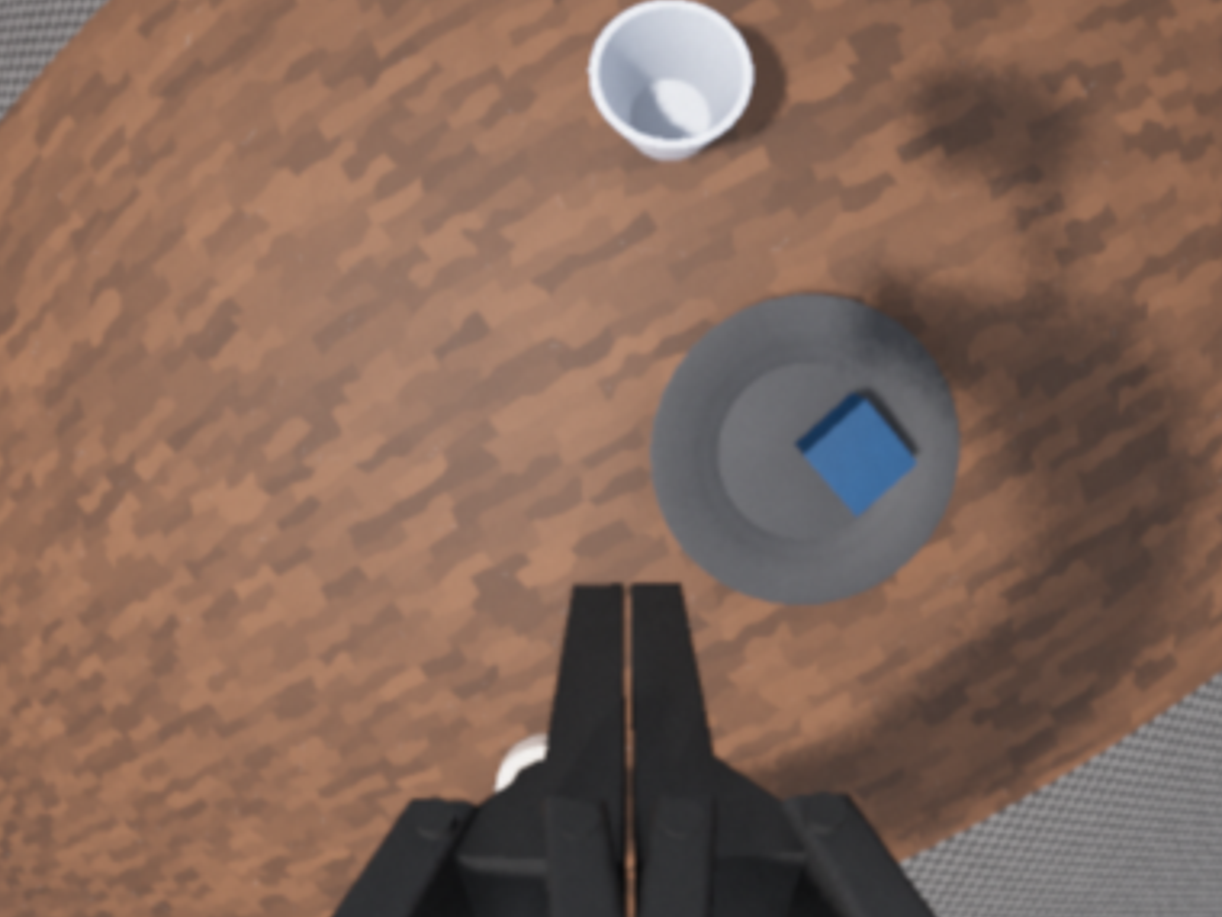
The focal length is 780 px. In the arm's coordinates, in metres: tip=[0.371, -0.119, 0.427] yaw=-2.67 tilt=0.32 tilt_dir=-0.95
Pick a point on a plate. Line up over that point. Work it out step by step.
Plate: pixel (757, 471)
Where the gripper would land: (654, 369)
Error right in the picture ~ 0.067 m
Error up in the picture ~ -0.065 m
Picture right, in the arm's axes = (cos(yaw), sin(yaw)) = (cos(-2.67), sin(-2.67)) = (-0.891, -0.454)
Picture up, in the arm's axes = (-sin(yaw), cos(yaw)) = (0.454, -0.891)
Move = error right * picture right + error up * picture up = 0.067 * (-0.891, -0.454) + (-0.065) * (0.454, -0.891) = (-0.089, 0.027) m
Goal = tip + move = (0.371, -0.119) + (-0.089, 0.027) = (0.282, -0.092) m
Length of the move = sqrt((-0.089)**2 + 0.027**2) = 0.093 m
Lined up already (within 0.02 m)? 0.093 >= 0.02, so no
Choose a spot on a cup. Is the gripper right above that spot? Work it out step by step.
Cup: pixel (670, 75)
Where the gripper would land: (654, 369)
Error right in the picture ~ 0.013 m
Error up in the picture ~ 0.188 m
Picture right, in the arm's axes = (cos(yaw), sin(yaw)) = (cos(-2.67), sin(-2.67)) = (-0.891, -0.454)
Picture up, in the arm's axes = (-sin(yaw), cos(yaw)) = (0.454, -0.891)
Move = error right * picture right + error up * picture up = 0.013 * (-0.891, -0.454) + 0.188 * (0.454, -0.891) = (0.074, -0.173) m
Goal = tip + move = (0.371, -0.119) + (0.074, -0.173) = (0.445, -0.292) m
Length of the move = sqrt(0.074**2 + (-0.173)**2) = 0.188 m
Lined up (within 0.02 m)? 0.188 >= 0.02, so no
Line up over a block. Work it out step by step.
Block: pixel (857, 452)
Where the gripper would land: (654, 369)
Error right in the picture ~ 0.123 m
Error up in the picture ~ -0.045 m
Picture right, in the arm's axes = (cos(yaw), sin(yaw)) = (cos(-2.67), sin(-2.67)) = (-0.891, -0.454)
Picture up, in the arm's axes = (-sin(yaw), cos(yaw)) = (0.454, -0.891)
Move = error right * picture right + error up * picture up = 0.123 * (-0.891, -0.454) + (-0.045) * (0.454, -0.891) = (-0.130, -0.016) m
Goal = tip + move = (0.371, -0.119) + (-0.130, -0.016) = (0.241, -0.135) m
Length of the move = sqrt((-0.130)**2 + (-0.016)**2) = 0.131 m
Lined up already (within 0.02 m)? 0.131 >= 0.02, so no
